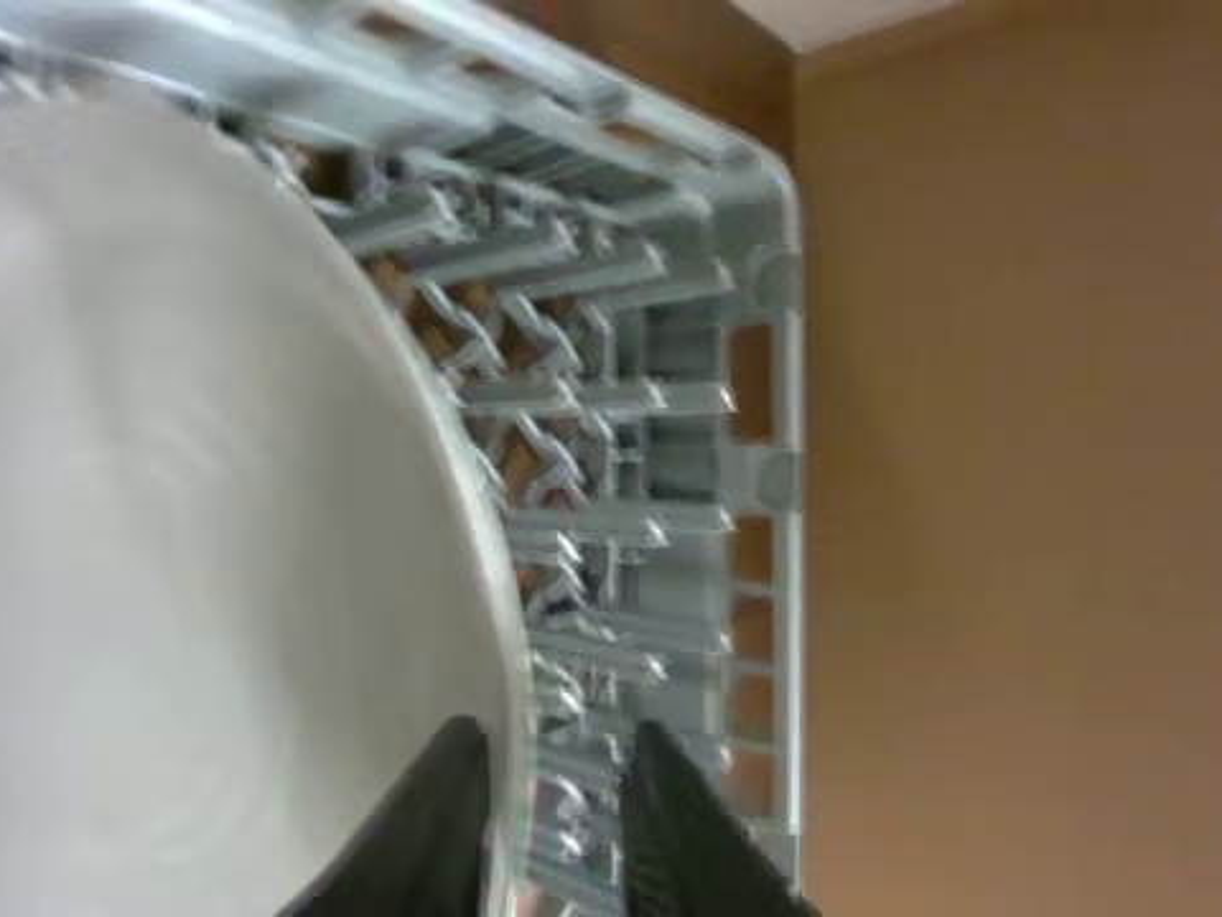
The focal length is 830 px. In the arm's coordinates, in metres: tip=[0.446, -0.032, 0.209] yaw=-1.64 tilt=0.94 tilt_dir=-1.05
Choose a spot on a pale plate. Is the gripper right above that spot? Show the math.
Pale plate: pixel (103, 513)
Where the gripper would land: (12, 595)
Error right in the image ≈ -0.010 m (measured in the arm's xy plane; from this camera angle, the point appears right of the landing spot)
Error up in the image ≈ 0.025 m
Image right, in the arm's axes = (cos(yaw), sin(yaw)) = (cos(-1.64), sin(-1.64)) = (-0.069, -0.998)
Image up, in the arm's axes = (-sin(yaw), cos(yaw)) = (0.998, -0.069)
Move = error right × image right + error up × image up = -0.010 × (-0.069, -0.998) + 0.025 × (0.998, -0.069) = (0.026, 0.008) m
Target = tip + move = (0.446, -0.032) + (0.026, 0.008) = (0.472, -0.024) m
Distance to move = √(0.026² + 0.008²) = 0.027 m
Lined up (within 0.02 m)? 0.027 ≥ 0.02, so no
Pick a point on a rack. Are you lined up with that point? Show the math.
Rack: pixel (635, 459)
Where the gripper would land: (12, 595)
Error right in the image ≈ 0.278 m
Error up in the image ≈ 0.044 m
Image right, in the arm's axes = (cos(yaw), sin(yaw)) = (cos(-1.64), sin(-1.64)) = (-0.069, -0.998)
Image up, in the arm's axes = (-sin(yaw), cos(yaw)) = (0.998, -0.069)
Move = error right × image right + error up × image up = 0.278 × (-0.069, -0.998) + 0.044 × (0.998, -0.069) = (0.025, -0.280) m
Target = tip + move = (0.446, -0.032) + (0.025, -0.280) = (0.471, -0.312) m
Distance to move = √(0.025² + (-0.280)²) = 0.281 m
Lined up (within 0.02 m)? 0.281 ≥ 0.02, so no
